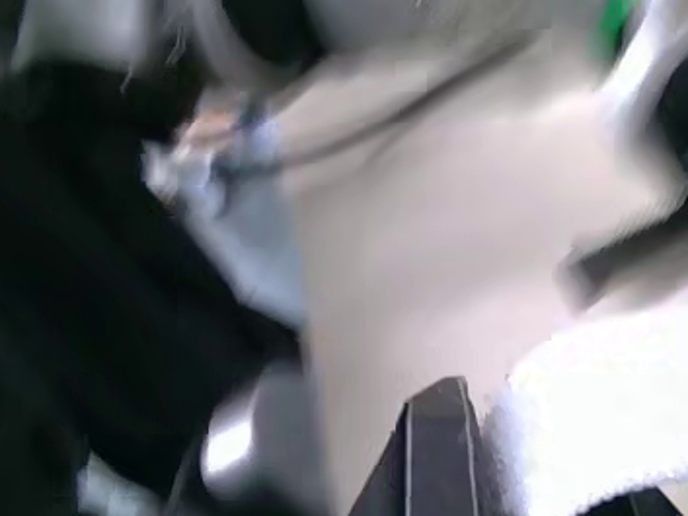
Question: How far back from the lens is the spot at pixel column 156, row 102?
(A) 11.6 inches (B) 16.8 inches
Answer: (A) 11.6 inches

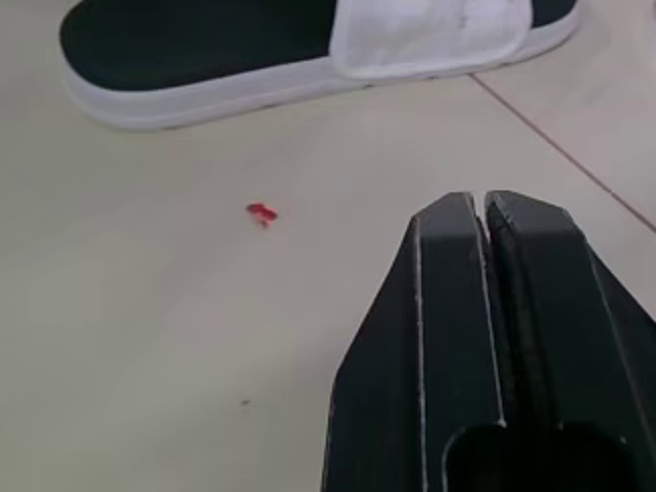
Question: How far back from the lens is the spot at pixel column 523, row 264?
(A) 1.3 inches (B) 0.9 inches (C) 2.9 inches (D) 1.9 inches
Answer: (C) 2.9 inches

